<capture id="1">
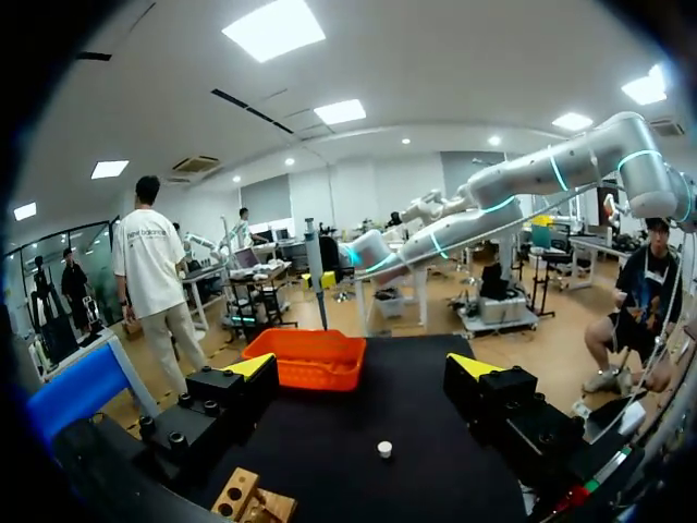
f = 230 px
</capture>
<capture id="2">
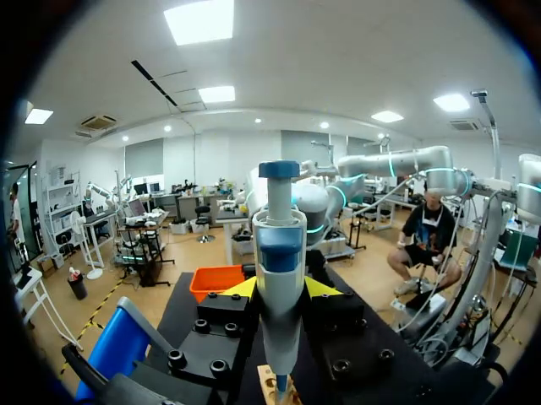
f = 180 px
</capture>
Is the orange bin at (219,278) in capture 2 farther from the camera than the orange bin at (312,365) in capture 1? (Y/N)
Y.

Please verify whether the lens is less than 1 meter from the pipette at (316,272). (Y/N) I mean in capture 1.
Y.

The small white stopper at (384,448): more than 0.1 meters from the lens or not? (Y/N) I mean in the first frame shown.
Y.

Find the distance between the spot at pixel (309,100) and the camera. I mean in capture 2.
3.09 meters.

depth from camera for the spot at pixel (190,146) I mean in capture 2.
4.73 meters.

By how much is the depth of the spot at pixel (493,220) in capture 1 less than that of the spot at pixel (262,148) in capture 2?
4.72 meters.

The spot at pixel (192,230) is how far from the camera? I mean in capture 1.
4.18 meters.

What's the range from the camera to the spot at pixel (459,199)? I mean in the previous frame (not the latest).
1.46 meters.

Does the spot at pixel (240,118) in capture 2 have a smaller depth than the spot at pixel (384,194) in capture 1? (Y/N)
Y.

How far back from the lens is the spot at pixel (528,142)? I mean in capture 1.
3.23 meters.

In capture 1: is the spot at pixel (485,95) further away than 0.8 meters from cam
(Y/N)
Y.

